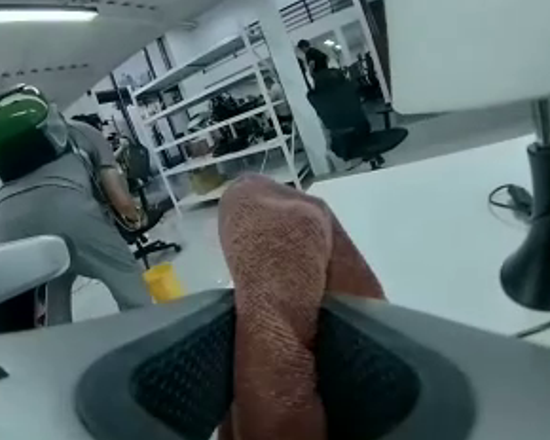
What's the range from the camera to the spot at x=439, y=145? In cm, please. 268.6
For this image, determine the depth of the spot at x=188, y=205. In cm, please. 411.6
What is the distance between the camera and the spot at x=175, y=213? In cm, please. 407.1
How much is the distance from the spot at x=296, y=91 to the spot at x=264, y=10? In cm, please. 103.2
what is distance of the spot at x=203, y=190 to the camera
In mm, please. 3792
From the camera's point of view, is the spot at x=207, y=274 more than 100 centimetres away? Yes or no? yes
